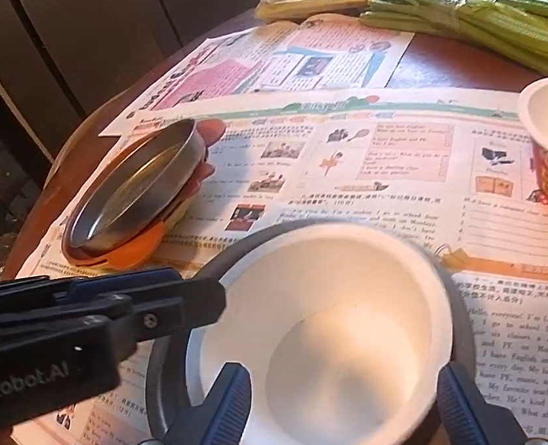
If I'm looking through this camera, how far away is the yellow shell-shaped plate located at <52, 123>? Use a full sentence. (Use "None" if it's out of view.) None
Work out how far the white foam bowl located at <324, 353> is from the camera's viewpoint. Use a full sentence. (Use "None" if it's out of view.) Relative to the camera, the white foam bowl located at <324, 353> sits at a depth of 17.2cm.
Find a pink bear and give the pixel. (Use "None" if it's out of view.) None
